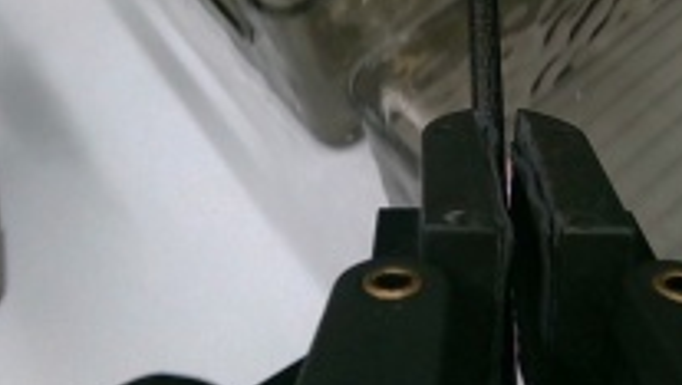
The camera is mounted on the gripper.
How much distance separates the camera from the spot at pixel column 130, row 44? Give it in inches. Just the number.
12
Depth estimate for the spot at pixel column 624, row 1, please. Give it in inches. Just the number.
9
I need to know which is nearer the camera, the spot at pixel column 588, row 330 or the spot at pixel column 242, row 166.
spot at pixel column 588, row 330
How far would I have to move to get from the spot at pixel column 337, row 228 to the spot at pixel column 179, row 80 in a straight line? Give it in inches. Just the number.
4
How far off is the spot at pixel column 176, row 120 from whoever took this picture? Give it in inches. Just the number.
11
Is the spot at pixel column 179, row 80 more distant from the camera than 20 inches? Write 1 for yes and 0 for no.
0
